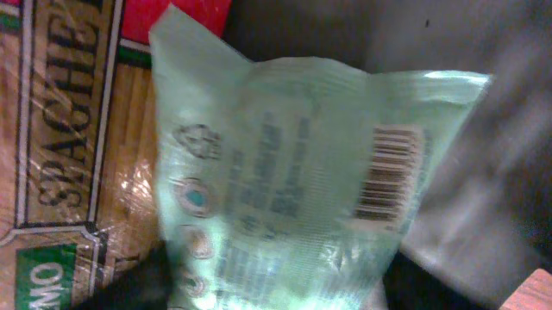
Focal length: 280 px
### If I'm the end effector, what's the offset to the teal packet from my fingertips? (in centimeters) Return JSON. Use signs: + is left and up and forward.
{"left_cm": -0.9, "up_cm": 4.0, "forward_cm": 0.4}

